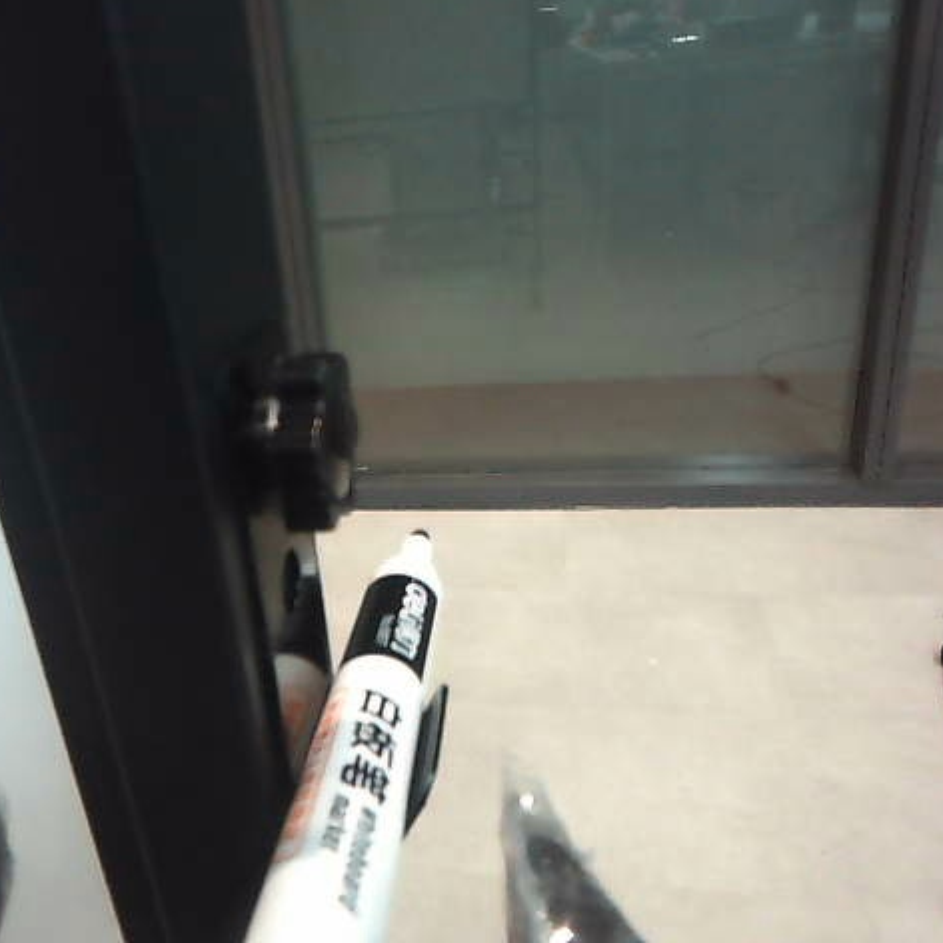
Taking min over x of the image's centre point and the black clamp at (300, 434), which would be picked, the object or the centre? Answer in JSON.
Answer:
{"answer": "the object"}
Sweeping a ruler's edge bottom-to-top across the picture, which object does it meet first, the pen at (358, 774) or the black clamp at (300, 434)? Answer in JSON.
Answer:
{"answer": "the pen"}
